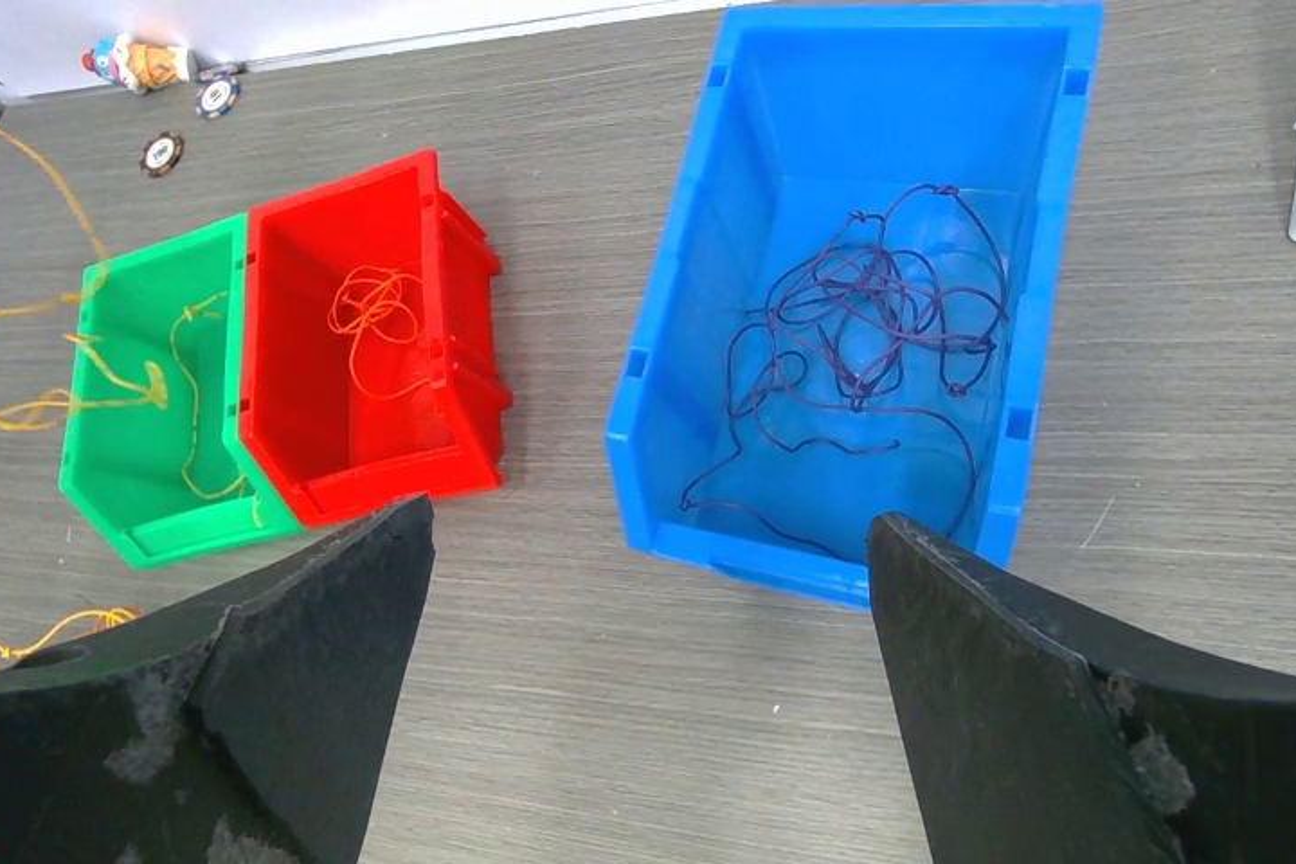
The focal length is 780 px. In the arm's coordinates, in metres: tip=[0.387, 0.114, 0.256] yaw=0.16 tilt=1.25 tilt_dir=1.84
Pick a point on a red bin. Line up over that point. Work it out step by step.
Red bin: pixel (373, 405)
Spot straight below the gripper: (807, 639)
Offset right in the picture ~ -0.252 m
Offset up in the picture ~ 0.141 m
Picture right, in the arm's axes = (cos(yaw), sin(yaw)) = (cos(0.16), sin(0.16)) = (0.987, 0.159)
Picture up, in the arm's axes = (-sin(yaw), cos(yaw)) = (-0.159, 0.987)
Move = offset right * picture right + offset up * picture up = -0.252 * (0.987, 0.159) + 0.141 * (-0.159, 0.987) = (-0.271, 0.099) m
New position = tip + move = (0.387, 0.114) + (-0.271, 0.099) = (0.116, 0.213) m
Distance to move = sqrt((-0.271)**2 + 0.099**2) = 0.289 m
Lined up to begin with (within 0.02 m)? 0.289 >= 0.02, so no
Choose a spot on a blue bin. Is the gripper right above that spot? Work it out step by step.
Blue bin: pixel (872, 99)
Spot straight below the gripper: (807, 639)
Offset right in the picture ~ 0.054 m
Offset up in the picture ~ 0.231 m
Picture right, in the arm's axes = (cos(yaw), sin(yaw)) = (cos(0.16), sin(0.16)) = (0.987, 0.159)
Picture up, in the arm's axes = (-sin(yaw), cos(yaw)) = (-0.159, 0.987)
Move = offset right * picture right + offset up * picture up = 0.054 * (0.987, 0.159) + 0.231 * (-0.159, 0.987) = (0.017, 0.237) m
New position = tip + move = (0.387, 0.114) + (0.017, 0.237) = (0.404, 0.351) m
Distance to move = sqrt(0.017**2 + 0.237**2) = 0.238 m
Lined up (within 0.02 m)? 0.238 >= 0.02, so no
